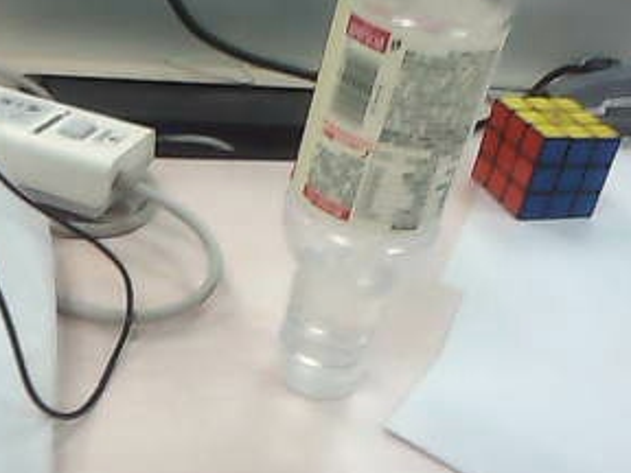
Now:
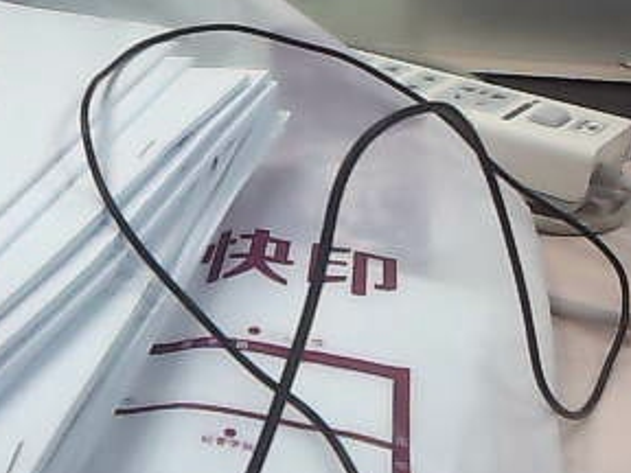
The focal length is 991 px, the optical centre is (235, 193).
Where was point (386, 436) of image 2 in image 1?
out of view
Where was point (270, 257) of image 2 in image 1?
out of view
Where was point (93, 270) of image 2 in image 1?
out of view
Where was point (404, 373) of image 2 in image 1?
out of view
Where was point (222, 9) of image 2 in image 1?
out of view
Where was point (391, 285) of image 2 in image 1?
out of view
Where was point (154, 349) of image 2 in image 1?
out of view
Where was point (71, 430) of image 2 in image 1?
out of view
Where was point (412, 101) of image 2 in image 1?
out of view
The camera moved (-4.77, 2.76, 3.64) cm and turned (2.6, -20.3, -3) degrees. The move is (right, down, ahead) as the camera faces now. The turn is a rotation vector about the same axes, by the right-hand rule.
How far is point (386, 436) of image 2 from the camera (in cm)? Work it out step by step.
In image 1: out of view, so can't triangulate
Estimated depth: about 29.8 cm
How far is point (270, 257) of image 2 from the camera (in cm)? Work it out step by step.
In image 1: out of view, so can't triangulate
Estimated depth: about 37.4 cm
